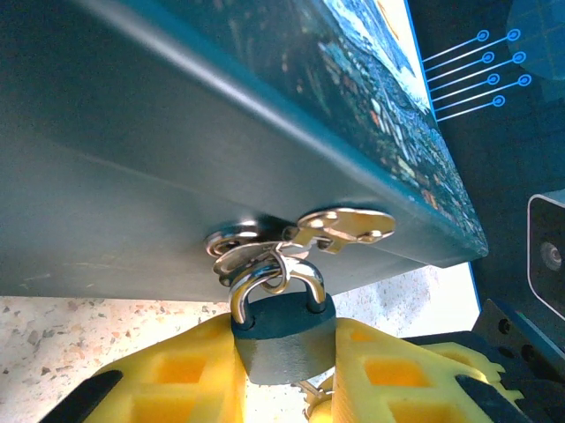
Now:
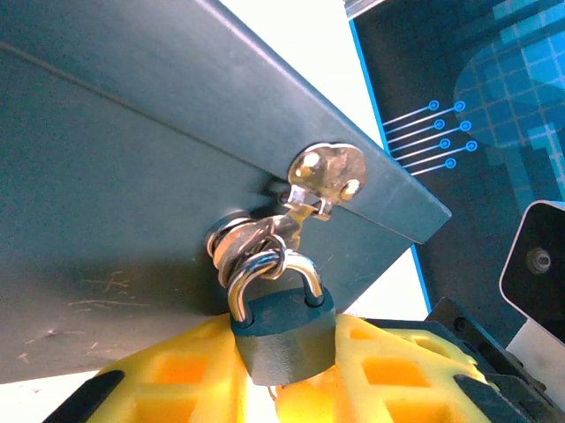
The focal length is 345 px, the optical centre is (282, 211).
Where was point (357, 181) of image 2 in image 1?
moved
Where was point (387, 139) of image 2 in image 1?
[427, 78]
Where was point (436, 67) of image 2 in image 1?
out of view
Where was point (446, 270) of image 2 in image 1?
[487, 217]
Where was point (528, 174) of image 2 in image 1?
out of view
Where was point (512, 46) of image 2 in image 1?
out of view
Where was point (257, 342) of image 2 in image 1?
moved
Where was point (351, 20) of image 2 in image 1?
out of view
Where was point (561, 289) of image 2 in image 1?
out of view
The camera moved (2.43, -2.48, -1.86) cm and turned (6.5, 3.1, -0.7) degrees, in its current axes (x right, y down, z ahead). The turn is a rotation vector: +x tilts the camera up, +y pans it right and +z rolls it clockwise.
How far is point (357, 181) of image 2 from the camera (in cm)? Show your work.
In image 1: it moved, so can't triangulate
Depth: about 7.4 cm
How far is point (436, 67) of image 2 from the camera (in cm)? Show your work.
In image 1: out of view, so can't triangulate
Depth: about 61.6 cm
